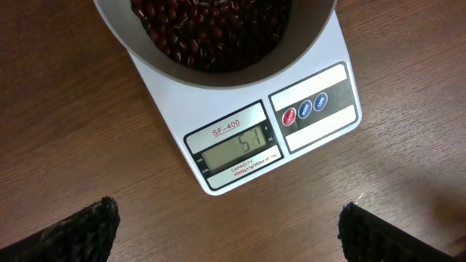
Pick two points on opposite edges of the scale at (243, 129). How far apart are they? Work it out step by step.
Physical size ≈ 15.5 cm
Opposite edges: (168, 126), (355, 84)
Size in the image = √((355 − 168)² + (126 − 84)²) = 192 px
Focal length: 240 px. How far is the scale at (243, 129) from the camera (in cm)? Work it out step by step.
Depth = focal length × physical size ÷ size in the image = 240 × 15.5 ÷ 192 = 19.4 cm
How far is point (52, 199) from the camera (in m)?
0.200
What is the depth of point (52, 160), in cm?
19.4
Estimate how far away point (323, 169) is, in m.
0.228
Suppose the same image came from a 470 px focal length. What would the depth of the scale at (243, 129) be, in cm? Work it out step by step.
Depth = focal length × physical size ÷ size in the image = 470 × 15.5 ÷ 192 = 37.9 cm
